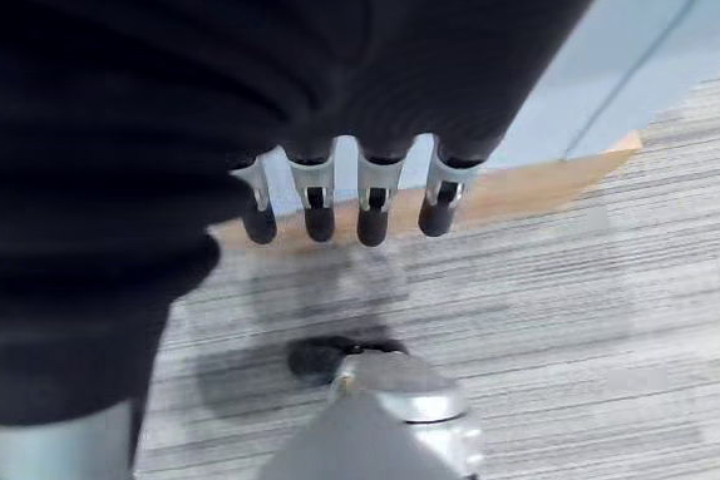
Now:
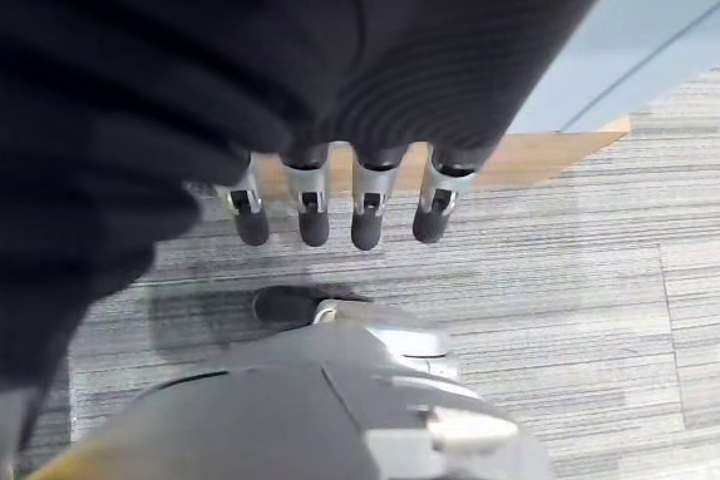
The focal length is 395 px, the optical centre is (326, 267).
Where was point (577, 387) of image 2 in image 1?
[643, 423]
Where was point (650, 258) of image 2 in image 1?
[708, 272]
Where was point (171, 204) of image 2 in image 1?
on the gripper
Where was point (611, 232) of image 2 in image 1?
[657, 249]
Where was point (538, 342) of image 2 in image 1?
[589, 375]
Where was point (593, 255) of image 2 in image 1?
[640, 275]
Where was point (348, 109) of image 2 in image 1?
on the gripper
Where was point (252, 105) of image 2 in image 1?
on the gripper
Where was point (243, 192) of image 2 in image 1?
moved
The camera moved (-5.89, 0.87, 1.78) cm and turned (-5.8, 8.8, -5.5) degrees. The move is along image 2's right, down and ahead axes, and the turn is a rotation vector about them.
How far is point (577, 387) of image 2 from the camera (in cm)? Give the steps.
Same point in image 1: (643, 423)
Lens distortion: small
Corrected for the turn = (643, 423) rotated by (5.8, -8.8, 5.5) degrees = (533, 389)
Disparity in x = 533 − 577 = -44 px
Pixels from centre = 533 − 326 = 207 px
Depth = (focal length × move right − pixels from centre × move ahead) / disparity = (395 × (-5.89) − 207 × 1.78) / (-44) = (-2326.55 − 368.46) / (-44) = -2695.01 / (-44) = 61.3 cm
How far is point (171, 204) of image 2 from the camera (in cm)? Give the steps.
Same point in image 1: it moves with the camera, so can't triangulate
Estimated depth ≈ 6.9 cm
